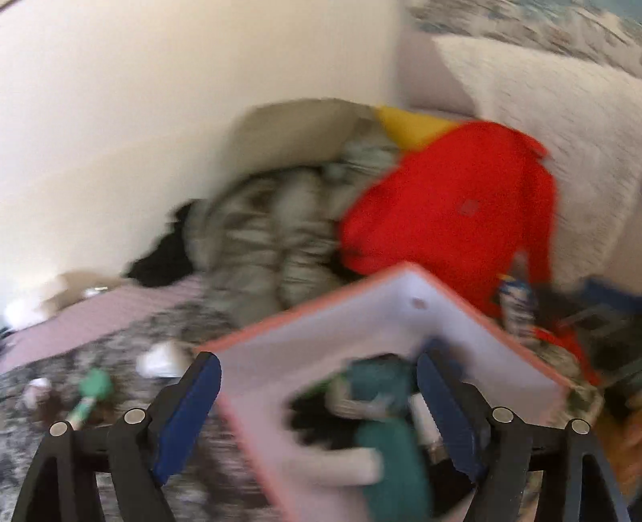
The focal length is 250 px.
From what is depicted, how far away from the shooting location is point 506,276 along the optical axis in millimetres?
428

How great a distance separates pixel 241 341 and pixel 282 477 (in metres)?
0.178

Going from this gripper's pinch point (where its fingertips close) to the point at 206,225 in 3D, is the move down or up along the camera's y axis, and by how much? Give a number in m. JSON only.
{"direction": "up", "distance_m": 0.101}

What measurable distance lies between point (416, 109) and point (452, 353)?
691mm

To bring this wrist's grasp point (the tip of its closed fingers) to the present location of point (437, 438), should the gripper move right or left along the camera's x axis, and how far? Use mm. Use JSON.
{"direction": "right", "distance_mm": 143}

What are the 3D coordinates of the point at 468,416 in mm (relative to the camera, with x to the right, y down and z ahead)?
(48, 47, 63)

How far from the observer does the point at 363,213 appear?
1.499ft

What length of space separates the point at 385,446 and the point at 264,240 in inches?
13.86

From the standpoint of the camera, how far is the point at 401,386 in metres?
0.280

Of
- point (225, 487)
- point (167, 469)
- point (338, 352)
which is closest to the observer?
point (167, 469)

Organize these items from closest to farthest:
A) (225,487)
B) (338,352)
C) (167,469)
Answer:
(167,469), (225,487), (338,352)

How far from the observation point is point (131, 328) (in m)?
0.397

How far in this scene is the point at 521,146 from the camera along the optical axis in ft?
1.223

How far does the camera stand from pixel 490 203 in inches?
15.96

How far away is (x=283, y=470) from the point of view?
9.99 inches

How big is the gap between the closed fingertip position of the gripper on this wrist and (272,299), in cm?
31.5

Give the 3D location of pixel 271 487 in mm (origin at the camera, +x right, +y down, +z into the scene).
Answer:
(-51, 260, 232)

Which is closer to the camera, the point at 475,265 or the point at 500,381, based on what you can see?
the point at 500,381

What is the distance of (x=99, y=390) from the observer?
0.271 m

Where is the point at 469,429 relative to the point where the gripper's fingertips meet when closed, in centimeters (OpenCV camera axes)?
(4.7, 1.5, -7.1)

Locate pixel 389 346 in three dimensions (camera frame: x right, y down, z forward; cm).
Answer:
(12.3, 13.2, 41.4)

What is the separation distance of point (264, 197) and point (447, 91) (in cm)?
54.8

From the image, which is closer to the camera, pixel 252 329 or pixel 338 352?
pixel 252 329

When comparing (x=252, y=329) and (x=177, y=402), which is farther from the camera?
(x=252, y=329)

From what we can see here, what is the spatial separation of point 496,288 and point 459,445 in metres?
0.479

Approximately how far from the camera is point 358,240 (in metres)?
0.468

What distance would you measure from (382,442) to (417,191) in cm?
39.8
